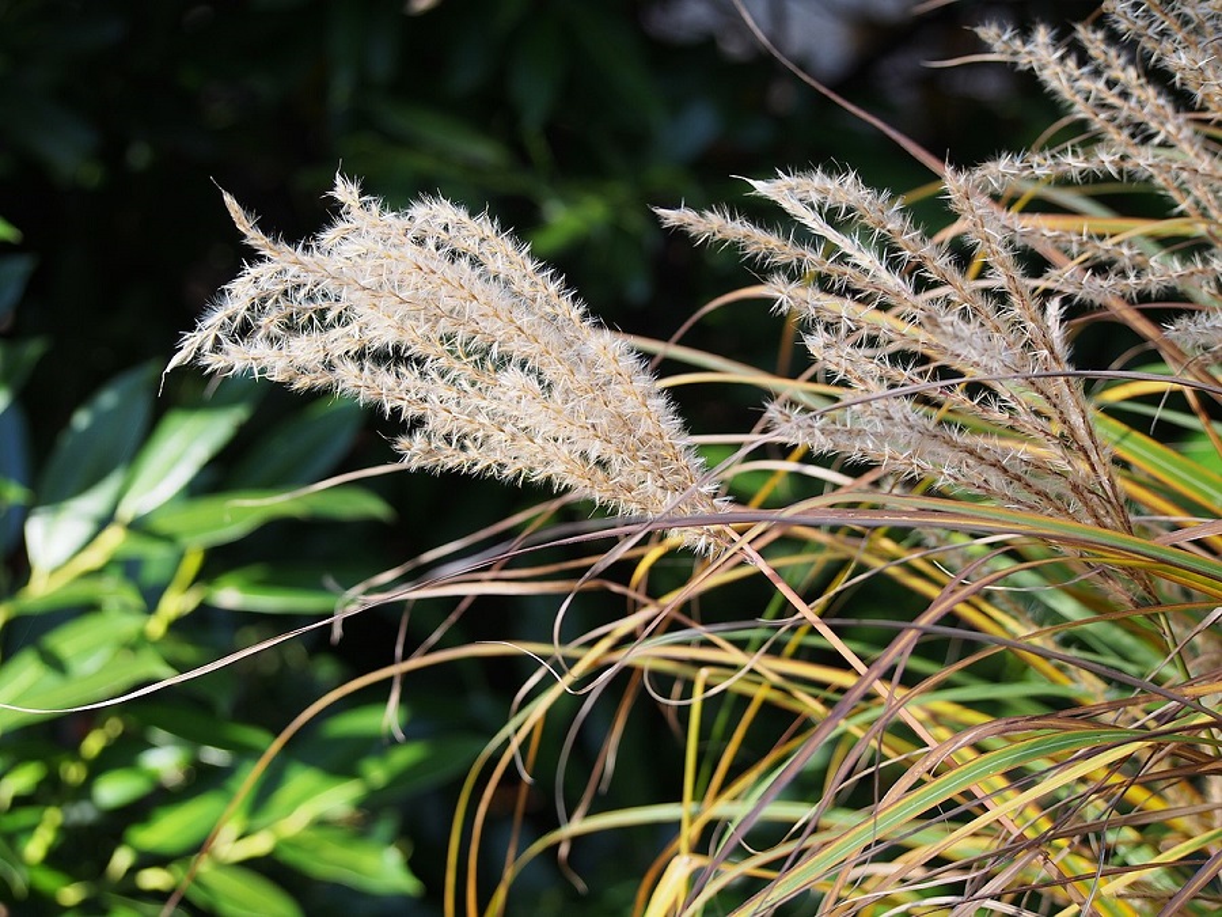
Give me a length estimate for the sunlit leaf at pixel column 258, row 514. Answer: From one end to the other, the sunlit leaf at pixel column 258, row 514 is roughly 126 mm.
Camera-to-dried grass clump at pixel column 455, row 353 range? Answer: Looking through the camera, the dried grass clump at pixel column 455, row 353 is about 602 mm away.
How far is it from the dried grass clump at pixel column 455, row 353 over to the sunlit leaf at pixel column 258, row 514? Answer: The direct distance between the dried grass clump at pixel column 455, row 353 and the sunlit leaf at pixel column 258, row 514 works out to 303 mm.
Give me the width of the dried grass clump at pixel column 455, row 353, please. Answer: Side to side, the width of the dried grass clump at pixel column 455, row 353 is about 79 mm.
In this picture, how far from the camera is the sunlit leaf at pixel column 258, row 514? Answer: Judging by eye, the sunlit leaf at pixel column 258, row 514 is 873 mm from the camera.
